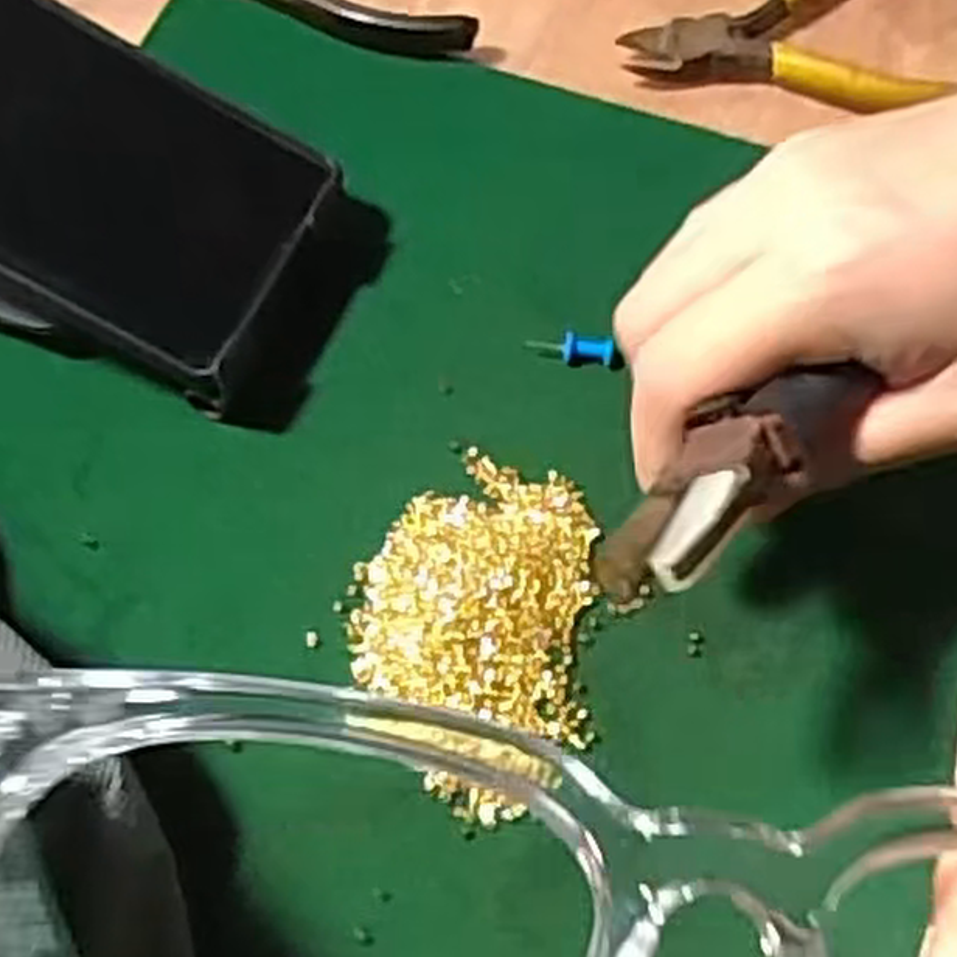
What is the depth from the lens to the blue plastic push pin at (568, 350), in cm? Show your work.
Opposite edges: (527, 346), (622, 360)
Real span across the view ≈ 2.5 cm
Apparent span = √((622 − 527)² + (360 − 346)²) = 96 px
Focal length ≈ 1240 px
Depth = focal length × real span / apparent span = 1240 × 2.5 / 96 = 32.3 cm
